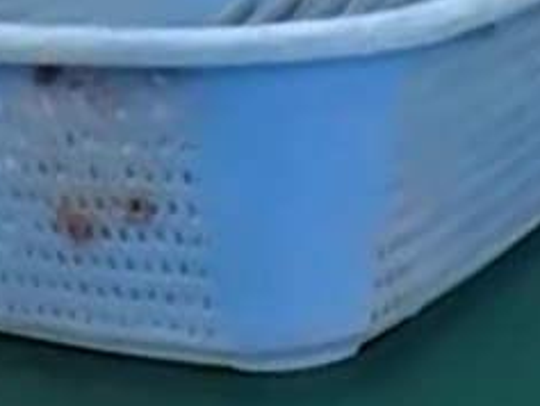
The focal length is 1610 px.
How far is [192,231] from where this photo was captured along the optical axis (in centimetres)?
37.1

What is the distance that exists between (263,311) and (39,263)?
0.194ft

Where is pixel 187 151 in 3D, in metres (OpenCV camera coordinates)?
(-0.018, -0.011, 0.361)

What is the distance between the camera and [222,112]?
0.352m

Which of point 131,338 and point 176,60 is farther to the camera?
point 131,338

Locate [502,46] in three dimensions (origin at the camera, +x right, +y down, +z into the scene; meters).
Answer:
(0.055, -0.037, 0.394)

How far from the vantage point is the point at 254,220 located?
0.366m

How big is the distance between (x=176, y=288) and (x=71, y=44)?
65mm

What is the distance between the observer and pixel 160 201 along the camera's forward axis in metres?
0.372

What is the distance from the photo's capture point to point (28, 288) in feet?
1.318

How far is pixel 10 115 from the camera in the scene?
377mm

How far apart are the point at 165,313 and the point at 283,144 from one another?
59mm

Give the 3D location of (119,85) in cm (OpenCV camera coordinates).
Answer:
(-3.3, -2.6, 35.6)

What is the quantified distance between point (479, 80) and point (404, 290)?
0.180 ft

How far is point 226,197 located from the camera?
36.4cm

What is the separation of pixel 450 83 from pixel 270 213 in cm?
5.7

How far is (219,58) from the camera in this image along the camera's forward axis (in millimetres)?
345

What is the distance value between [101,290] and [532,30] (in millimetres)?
123

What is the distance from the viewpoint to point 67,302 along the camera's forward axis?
39.9 cm
